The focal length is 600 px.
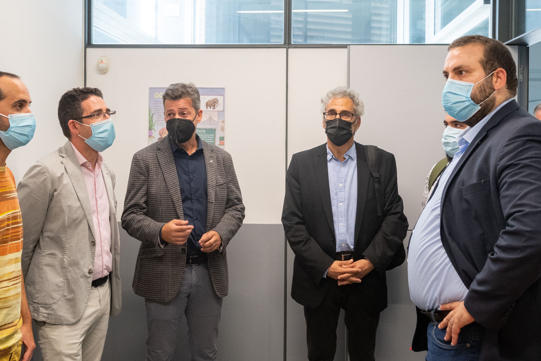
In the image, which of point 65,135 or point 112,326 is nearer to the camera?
point 65,135

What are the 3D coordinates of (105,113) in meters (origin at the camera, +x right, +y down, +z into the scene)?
(-0.68, -0.27, 2.39)

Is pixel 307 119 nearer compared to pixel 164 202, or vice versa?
pixel 164 202

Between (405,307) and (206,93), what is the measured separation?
164 centimetres

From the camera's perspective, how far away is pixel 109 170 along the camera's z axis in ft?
8.55

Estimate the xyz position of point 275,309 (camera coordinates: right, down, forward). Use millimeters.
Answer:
(19, 739, 3476)

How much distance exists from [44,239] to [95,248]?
0.22 metres

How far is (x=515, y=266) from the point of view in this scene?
168cm

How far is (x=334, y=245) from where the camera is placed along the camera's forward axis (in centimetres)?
301

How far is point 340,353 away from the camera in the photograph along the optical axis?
3409 mm

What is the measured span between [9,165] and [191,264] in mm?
963

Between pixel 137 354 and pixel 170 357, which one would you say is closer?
pixel 170 357

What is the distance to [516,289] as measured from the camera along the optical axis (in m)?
1.71

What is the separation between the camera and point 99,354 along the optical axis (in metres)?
2.52

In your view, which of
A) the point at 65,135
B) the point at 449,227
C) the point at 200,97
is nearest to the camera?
the point at 449,227

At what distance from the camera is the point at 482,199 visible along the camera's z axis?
1.81 meters

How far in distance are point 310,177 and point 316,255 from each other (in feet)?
1.27

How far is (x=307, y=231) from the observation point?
3.04 metres

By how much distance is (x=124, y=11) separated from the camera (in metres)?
3.56

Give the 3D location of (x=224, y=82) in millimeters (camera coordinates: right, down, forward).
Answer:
(-278, -571, 3452)

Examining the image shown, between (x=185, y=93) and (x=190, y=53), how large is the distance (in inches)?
28.7

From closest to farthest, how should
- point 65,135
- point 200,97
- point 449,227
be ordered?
point 449,227 < point 65,135 < point 200,97

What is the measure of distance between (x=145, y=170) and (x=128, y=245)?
812mm
